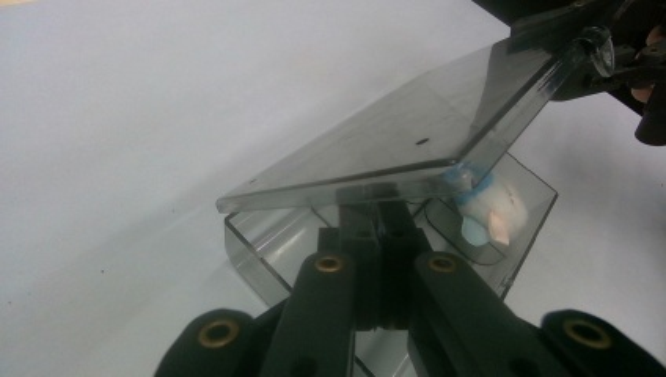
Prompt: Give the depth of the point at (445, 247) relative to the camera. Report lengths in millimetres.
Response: Maybe 234 millimetres.

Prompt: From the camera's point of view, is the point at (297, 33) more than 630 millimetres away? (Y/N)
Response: N

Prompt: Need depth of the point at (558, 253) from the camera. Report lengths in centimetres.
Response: Looks like 26.3 centimetres.

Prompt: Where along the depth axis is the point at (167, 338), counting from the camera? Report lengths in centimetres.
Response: 16.0 centimetres from the camera.

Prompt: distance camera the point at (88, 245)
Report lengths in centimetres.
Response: It's roughly 17.2 centimetres from the lens.

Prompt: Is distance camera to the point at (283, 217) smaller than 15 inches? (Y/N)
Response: Y

